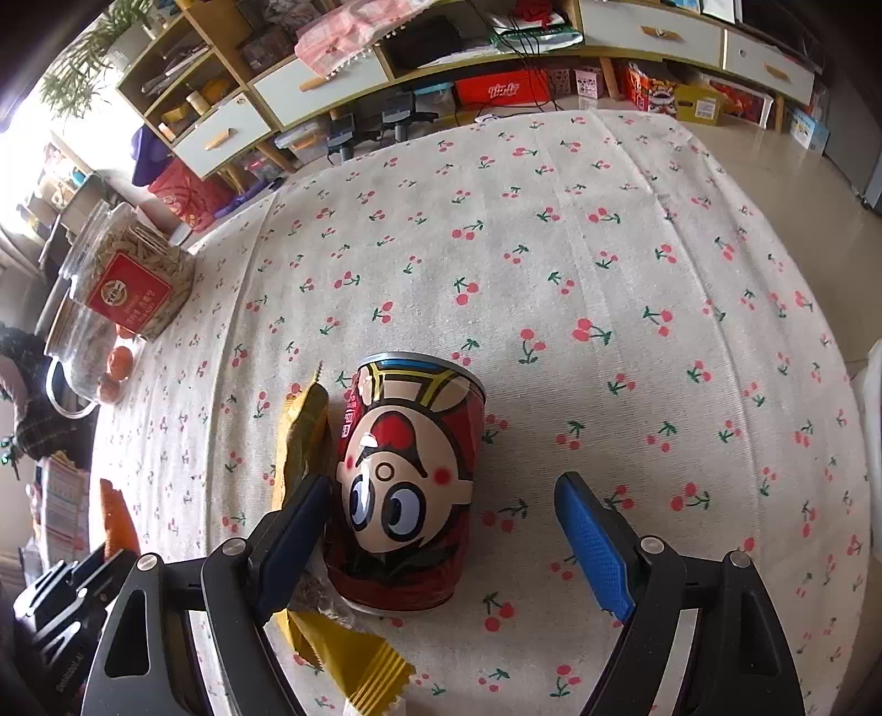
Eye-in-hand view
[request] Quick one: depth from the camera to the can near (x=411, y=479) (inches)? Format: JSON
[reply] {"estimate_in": 4}
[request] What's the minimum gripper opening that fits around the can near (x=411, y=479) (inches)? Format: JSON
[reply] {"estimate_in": 2}
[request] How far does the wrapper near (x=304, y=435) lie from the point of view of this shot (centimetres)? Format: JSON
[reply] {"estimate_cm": 13}
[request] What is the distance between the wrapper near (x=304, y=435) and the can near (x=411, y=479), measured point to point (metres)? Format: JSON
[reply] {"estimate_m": 0.06}
